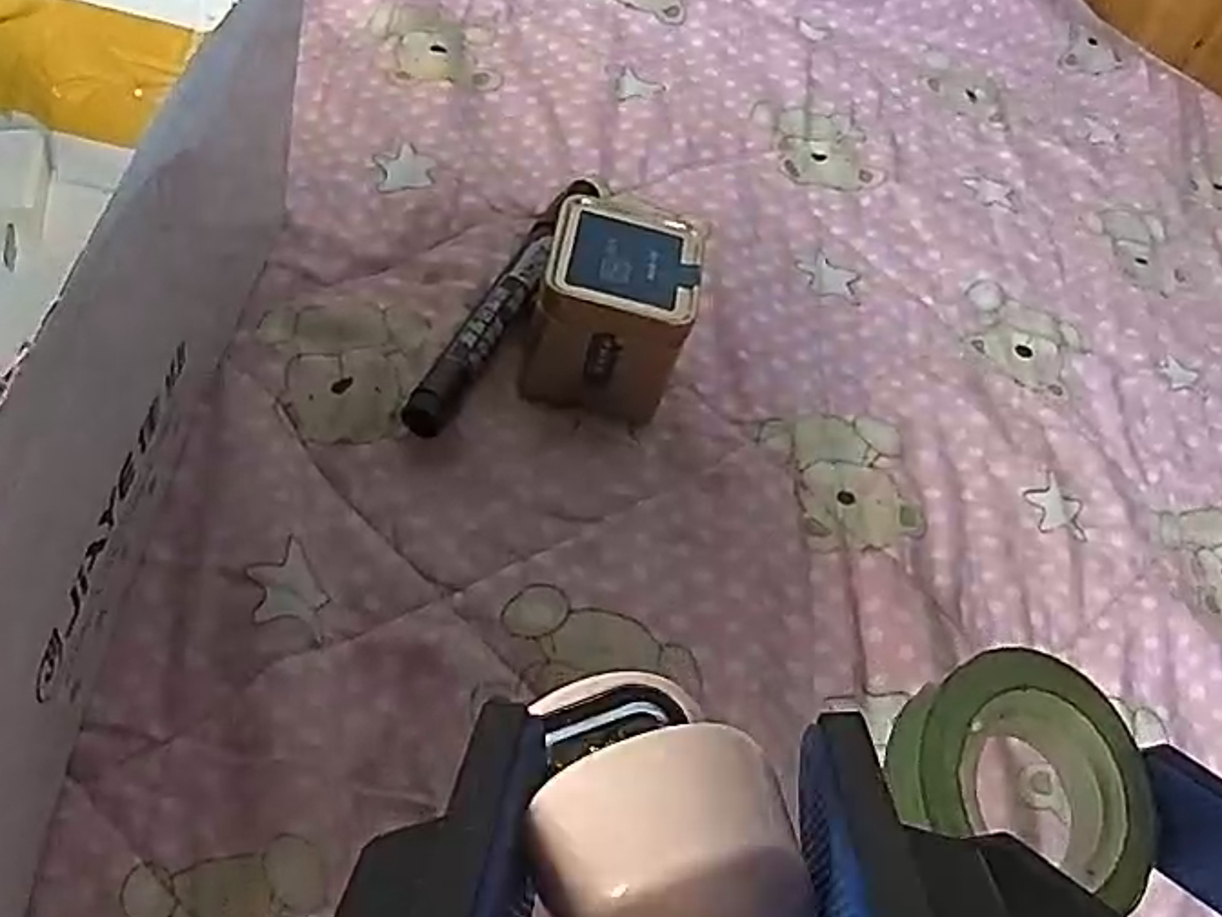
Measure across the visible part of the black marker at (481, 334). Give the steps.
Actual span ≈ 10.0 cm
Edge pixels: (412, 432), (591, 180)
Span in pixels = √((591 - 412)² + (432 - 180)²) = 309 px
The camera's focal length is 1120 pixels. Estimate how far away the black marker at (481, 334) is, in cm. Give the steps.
Depth = focal length · actual span / span in pixels = 1120 · 10.0 / 309 = 36.2 cm
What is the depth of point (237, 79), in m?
0.26
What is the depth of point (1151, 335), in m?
0.49
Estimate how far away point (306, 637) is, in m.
0.29
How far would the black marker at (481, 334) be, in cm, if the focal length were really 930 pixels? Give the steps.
Depth = focal length · actual span / span in pixels = 930 · 10.0 / 309 = 30.1 cm
